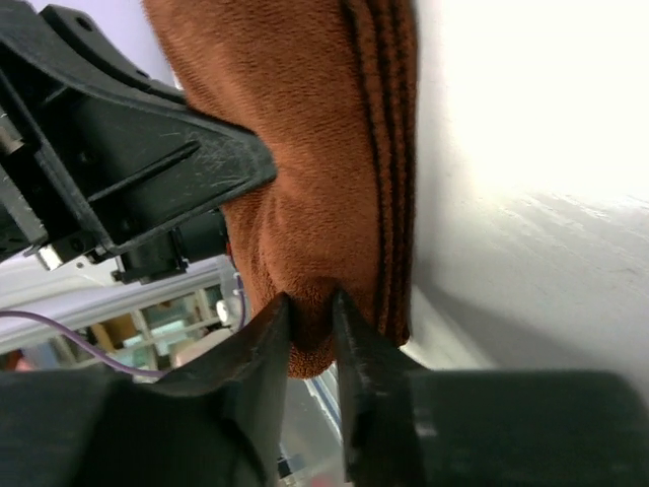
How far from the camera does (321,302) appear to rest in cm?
14.7

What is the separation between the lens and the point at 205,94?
14.0 cm

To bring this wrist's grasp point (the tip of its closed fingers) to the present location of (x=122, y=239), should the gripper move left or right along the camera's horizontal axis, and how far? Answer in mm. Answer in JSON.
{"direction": "left", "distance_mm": 79}

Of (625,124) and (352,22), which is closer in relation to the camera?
(625,124)

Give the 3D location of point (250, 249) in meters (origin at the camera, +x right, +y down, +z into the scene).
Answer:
(-0.032, 0.001, 0.172)

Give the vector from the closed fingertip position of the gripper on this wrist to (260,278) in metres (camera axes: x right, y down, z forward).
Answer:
(-0.023, -0.006, 0.019)

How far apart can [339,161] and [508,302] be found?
63 mm

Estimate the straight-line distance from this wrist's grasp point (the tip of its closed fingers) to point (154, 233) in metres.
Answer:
0.072

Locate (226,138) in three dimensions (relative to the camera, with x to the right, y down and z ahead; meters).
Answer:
(-0.038, -0.041, 0.150)

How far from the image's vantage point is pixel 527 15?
77 millimetres

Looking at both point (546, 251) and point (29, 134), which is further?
point (29, 134)

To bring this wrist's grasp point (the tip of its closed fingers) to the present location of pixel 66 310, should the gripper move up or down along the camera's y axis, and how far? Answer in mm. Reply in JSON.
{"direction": "down", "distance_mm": 96}

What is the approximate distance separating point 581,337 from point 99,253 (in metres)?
0.176

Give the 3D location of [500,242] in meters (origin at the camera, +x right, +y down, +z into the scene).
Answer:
(0.044, -0.001, 0.102)

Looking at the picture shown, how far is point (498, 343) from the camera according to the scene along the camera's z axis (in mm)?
114

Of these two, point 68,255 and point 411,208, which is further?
point 68,255

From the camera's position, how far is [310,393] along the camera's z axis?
1.261ft

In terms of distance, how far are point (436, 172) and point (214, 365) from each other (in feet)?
0.263

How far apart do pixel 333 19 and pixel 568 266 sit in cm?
8.7

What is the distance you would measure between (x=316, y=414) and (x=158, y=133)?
32.1cm

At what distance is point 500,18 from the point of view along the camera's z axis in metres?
0.082

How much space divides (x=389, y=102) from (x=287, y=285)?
0.234 feet

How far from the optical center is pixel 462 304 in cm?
12.5

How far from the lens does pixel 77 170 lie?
15.6 cm

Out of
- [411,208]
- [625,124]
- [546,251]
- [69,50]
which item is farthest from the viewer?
[69,50]

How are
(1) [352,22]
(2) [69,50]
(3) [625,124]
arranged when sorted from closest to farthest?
(3) [625,124] < (1) [352,22] < (2) [69,50]

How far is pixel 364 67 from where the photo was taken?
113mm
